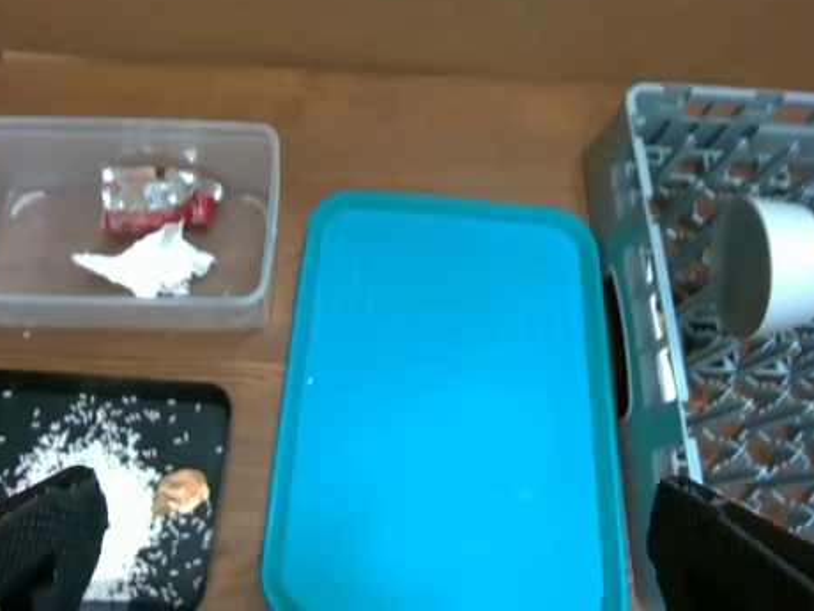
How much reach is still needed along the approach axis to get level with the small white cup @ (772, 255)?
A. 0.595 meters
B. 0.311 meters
B
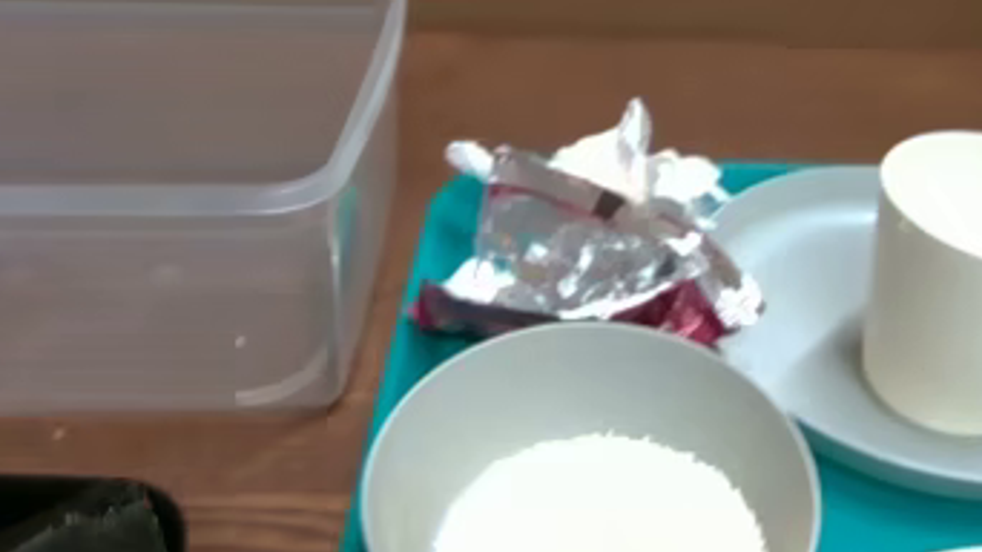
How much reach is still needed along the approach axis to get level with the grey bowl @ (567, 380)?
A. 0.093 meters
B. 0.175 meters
B
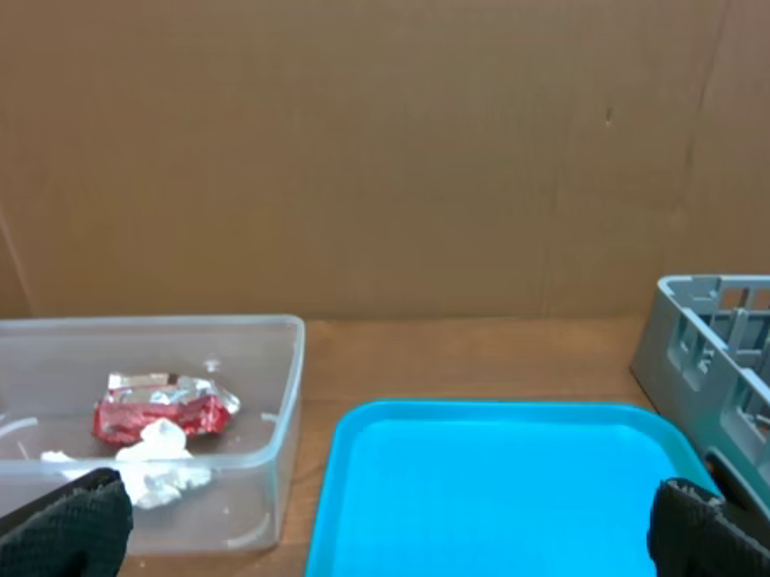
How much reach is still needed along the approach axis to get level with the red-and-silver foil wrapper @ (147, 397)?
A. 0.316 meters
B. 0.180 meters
A
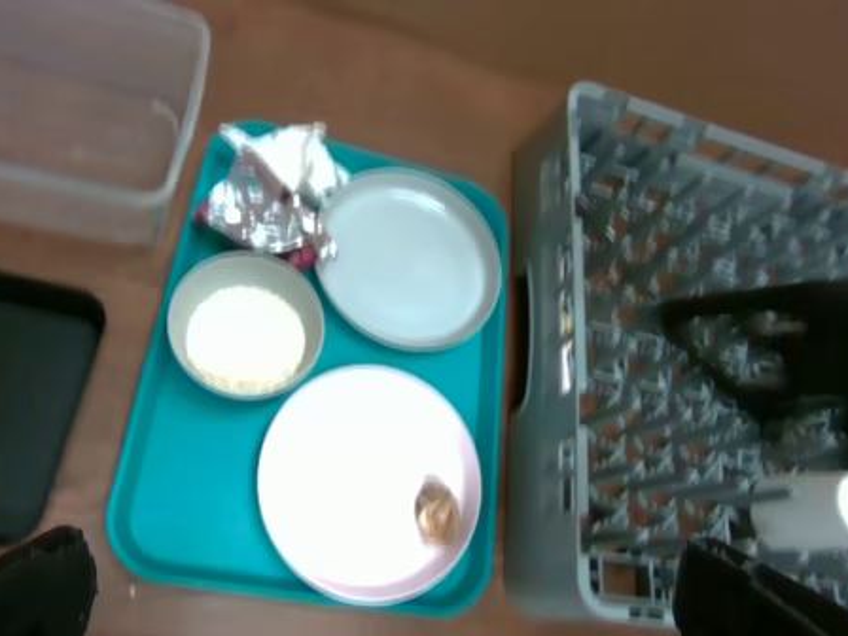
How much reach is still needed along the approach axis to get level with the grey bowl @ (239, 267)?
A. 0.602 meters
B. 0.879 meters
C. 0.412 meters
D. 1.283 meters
C
